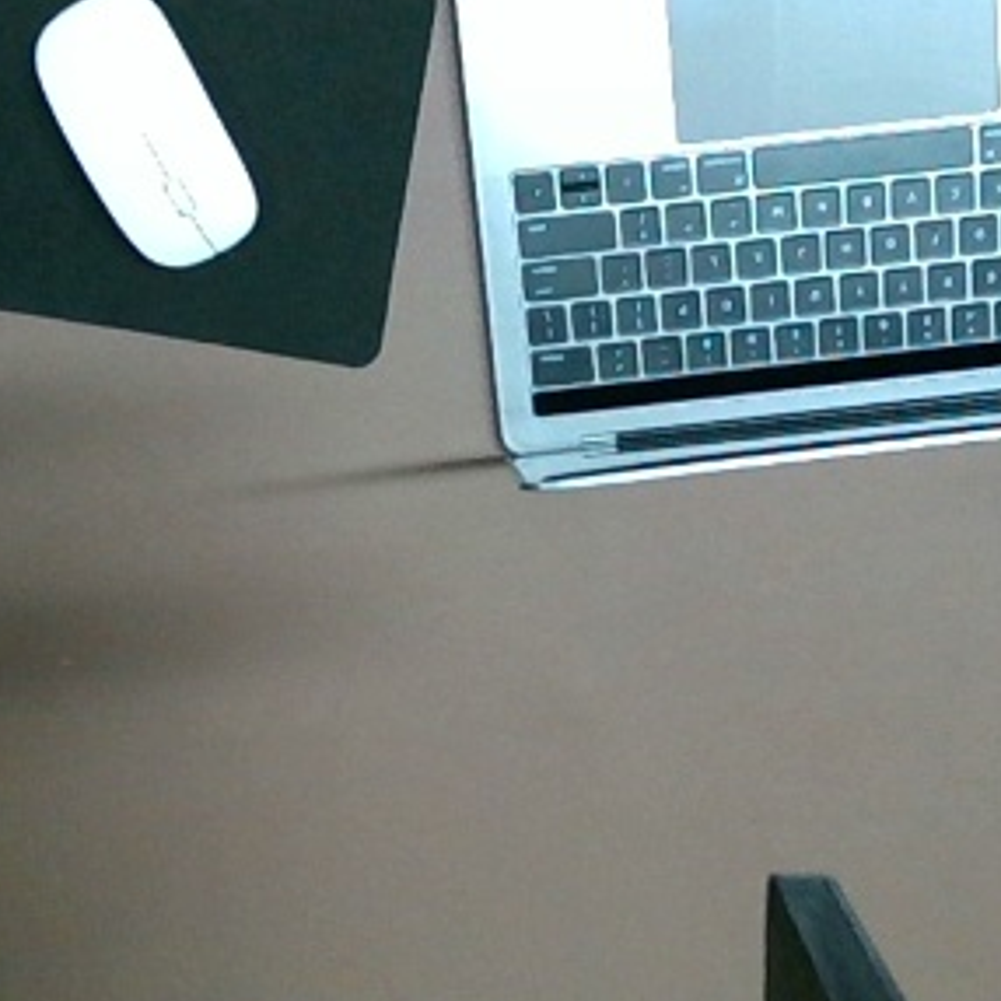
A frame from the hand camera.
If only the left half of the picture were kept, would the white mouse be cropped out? no
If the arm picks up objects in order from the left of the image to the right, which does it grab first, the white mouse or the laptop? the white mouse
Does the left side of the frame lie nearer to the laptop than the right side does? no
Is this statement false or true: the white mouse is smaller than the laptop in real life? true
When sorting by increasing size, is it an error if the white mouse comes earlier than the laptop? no
